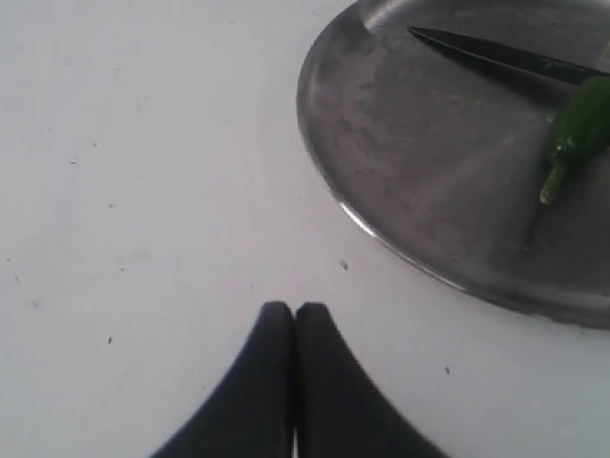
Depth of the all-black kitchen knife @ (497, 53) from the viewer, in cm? 34.0 cm
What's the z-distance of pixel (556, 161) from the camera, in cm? 29.9 cm
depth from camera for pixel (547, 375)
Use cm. 23.6 cm
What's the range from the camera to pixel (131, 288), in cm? 25.7 cm
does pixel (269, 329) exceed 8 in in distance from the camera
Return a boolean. false
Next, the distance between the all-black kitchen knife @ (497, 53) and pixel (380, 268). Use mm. 159 mm
